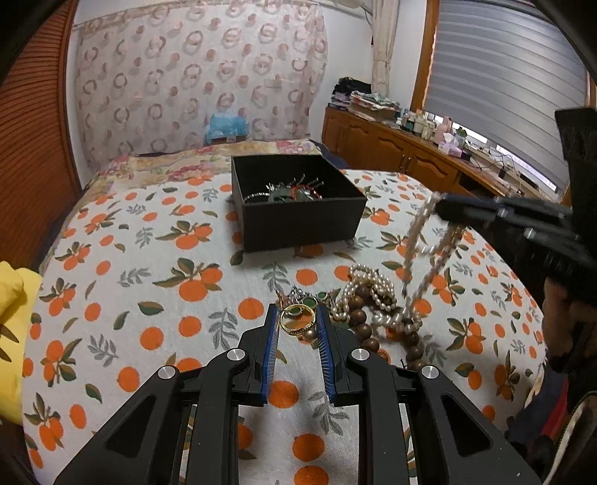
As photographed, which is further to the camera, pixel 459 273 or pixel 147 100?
pixel 147 100

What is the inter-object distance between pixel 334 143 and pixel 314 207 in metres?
2.140

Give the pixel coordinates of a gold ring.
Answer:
[297,322]

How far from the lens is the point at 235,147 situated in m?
1.241

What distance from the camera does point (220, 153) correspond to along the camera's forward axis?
119.5cm

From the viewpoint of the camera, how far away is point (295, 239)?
234mm

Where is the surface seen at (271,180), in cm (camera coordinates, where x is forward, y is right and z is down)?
(30.5, -3.6, -10.2)

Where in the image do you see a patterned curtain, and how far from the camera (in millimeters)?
(202, 86), 1425 millimeters

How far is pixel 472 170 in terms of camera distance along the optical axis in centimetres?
97.8

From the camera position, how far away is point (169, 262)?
202 millimetres

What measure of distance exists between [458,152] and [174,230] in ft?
5.190

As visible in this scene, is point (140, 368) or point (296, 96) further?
point (296, 96)

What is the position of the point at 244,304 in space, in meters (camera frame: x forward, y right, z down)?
(0.183, -0.044, 0.042)

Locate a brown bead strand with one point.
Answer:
[368, 328]

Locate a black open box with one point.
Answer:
(299,220)

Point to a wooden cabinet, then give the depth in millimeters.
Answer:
(403, 157), 1348 millimeters

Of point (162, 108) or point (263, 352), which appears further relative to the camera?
point (162, 108)

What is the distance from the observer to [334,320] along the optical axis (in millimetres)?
184

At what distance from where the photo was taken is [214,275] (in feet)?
0.659

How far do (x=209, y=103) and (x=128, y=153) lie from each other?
850 mm

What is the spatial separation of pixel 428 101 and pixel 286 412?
221.4 centimetres

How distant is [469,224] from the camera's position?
11.5 cm
